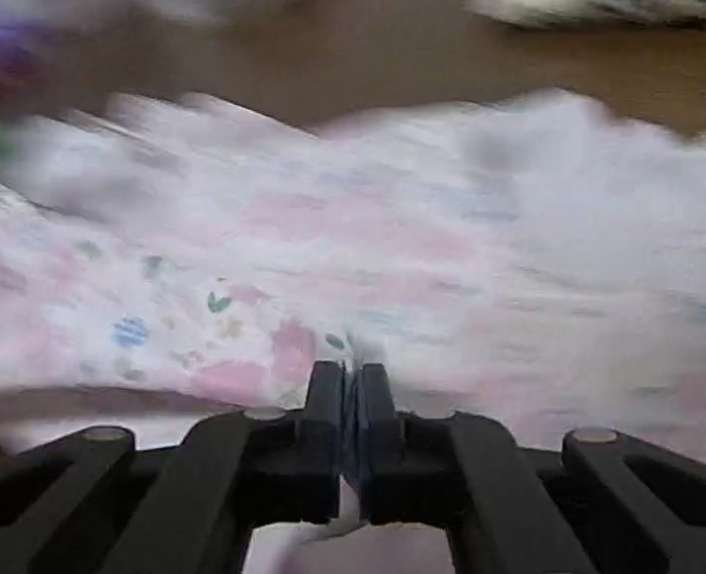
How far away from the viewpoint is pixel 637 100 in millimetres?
353

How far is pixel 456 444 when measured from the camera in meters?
0.09

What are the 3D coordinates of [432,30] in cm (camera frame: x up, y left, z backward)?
(18.8, -5.9, -52.2)

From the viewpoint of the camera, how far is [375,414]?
109mm

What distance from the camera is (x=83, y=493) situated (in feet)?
0.25

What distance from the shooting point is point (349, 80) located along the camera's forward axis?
0.48 metres

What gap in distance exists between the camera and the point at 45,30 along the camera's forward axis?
0.99 metres

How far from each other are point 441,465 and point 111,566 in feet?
0.15

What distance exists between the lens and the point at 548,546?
67 millimetres

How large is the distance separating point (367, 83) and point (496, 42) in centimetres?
9.2

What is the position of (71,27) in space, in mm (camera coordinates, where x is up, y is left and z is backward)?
(364, 405, -961)

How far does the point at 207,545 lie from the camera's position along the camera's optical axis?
0.07 m

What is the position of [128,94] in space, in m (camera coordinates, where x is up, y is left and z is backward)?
(0.165, 0.198, -0.613)

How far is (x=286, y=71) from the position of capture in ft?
1.75
